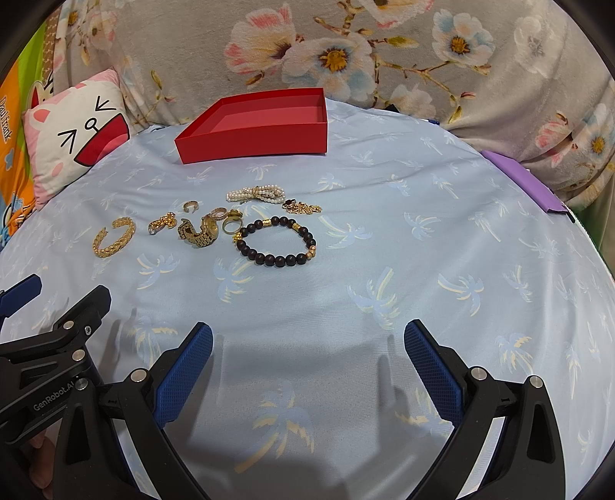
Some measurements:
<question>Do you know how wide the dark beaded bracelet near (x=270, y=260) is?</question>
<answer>66 mm</answer>
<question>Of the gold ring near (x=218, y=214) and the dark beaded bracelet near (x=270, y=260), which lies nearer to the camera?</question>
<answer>The dark beaded bracelet</answer>
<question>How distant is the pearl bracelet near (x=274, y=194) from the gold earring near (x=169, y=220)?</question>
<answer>118 mm</answer>
